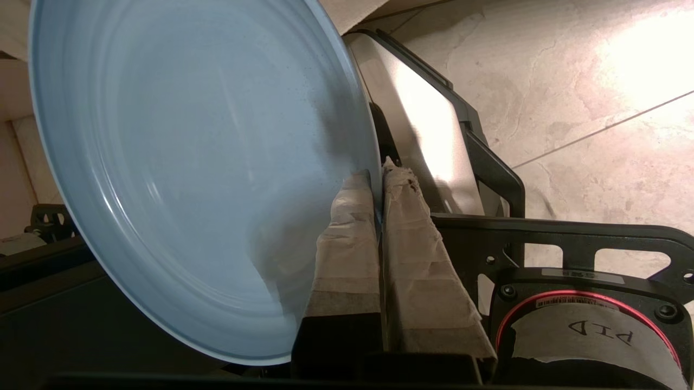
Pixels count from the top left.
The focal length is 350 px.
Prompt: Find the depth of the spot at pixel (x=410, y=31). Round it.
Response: 64 cm

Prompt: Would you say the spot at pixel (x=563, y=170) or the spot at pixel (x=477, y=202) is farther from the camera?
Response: the spot at pixel (x=563, y=170)

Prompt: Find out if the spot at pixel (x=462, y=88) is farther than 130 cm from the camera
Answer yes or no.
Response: no

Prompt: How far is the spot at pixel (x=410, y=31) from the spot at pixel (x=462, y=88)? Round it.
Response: 14 cm

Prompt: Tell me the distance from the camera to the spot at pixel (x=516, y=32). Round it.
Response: 56 cm

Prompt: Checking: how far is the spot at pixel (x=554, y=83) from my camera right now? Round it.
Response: 56 cm

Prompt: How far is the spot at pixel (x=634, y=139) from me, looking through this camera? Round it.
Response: 53 cm

